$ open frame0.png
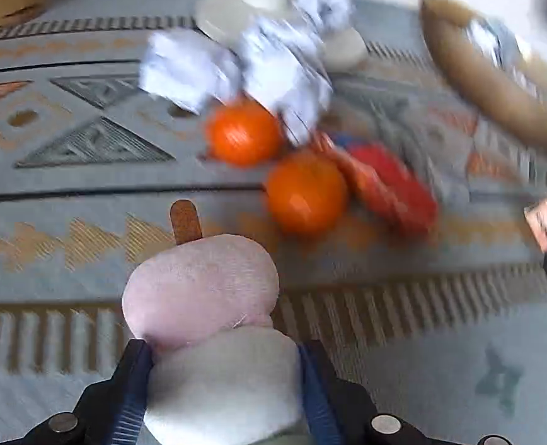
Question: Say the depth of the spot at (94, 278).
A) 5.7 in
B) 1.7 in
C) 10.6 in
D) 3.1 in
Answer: A

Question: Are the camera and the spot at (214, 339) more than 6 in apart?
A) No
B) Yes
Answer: A

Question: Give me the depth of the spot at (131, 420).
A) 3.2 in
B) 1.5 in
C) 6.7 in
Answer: A

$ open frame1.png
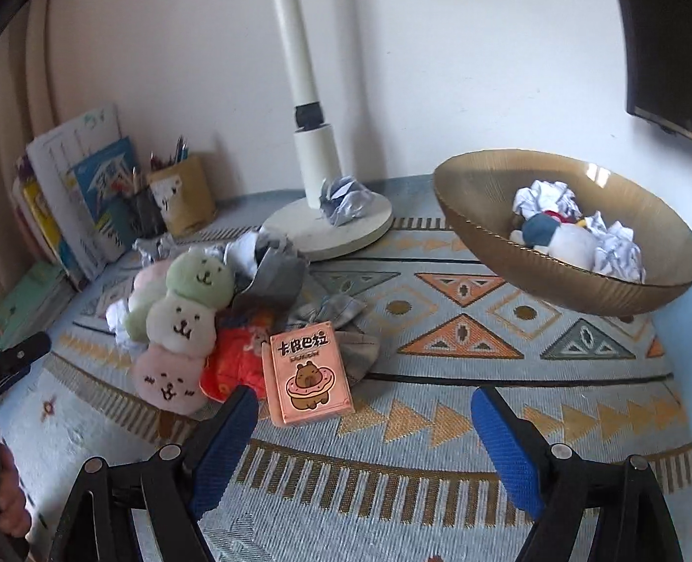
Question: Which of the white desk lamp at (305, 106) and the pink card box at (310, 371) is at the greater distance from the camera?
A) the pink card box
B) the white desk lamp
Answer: B

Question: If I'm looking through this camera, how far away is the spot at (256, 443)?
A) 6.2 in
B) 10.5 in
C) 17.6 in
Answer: A

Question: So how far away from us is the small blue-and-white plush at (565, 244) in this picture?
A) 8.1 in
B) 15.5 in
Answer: A

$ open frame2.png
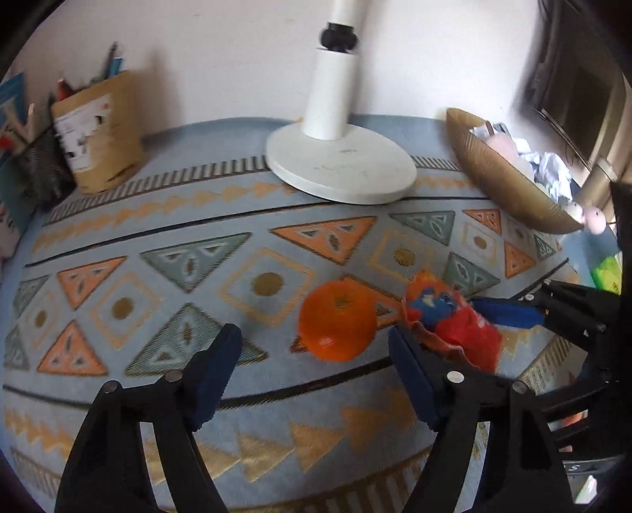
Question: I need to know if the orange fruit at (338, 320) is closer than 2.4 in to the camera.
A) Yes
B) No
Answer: B

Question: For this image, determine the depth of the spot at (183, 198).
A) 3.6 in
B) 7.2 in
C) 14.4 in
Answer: B

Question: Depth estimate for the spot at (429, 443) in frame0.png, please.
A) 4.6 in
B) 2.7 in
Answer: B

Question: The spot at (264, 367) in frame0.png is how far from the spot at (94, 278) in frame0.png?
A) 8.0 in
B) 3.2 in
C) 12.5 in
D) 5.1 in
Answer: B

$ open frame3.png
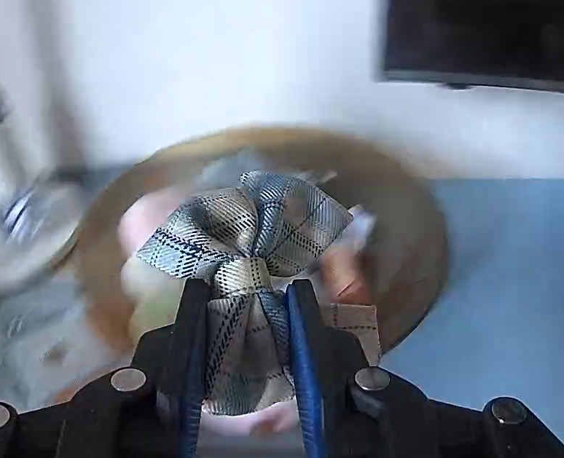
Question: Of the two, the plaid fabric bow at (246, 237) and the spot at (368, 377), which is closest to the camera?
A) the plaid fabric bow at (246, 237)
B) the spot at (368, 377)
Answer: B

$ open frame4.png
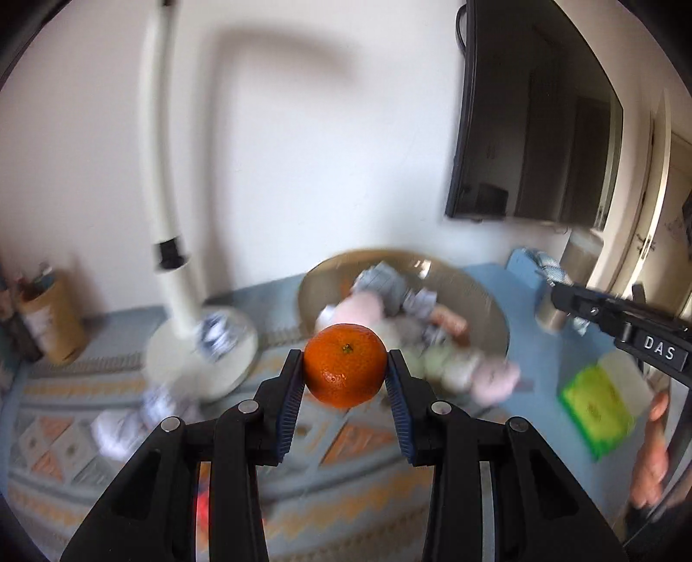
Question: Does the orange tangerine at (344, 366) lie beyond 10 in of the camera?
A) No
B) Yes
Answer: A

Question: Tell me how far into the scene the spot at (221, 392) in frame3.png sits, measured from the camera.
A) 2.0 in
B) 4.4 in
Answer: B

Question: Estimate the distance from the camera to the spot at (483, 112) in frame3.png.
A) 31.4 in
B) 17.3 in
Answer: B

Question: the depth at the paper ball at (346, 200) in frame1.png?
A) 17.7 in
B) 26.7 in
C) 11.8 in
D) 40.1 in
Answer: C

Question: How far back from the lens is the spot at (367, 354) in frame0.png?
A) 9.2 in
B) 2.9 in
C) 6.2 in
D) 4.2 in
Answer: C

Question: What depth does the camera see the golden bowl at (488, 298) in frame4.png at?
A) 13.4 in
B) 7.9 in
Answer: A

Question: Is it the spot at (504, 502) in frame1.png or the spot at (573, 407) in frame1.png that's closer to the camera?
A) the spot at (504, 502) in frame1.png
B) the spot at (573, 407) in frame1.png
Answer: A

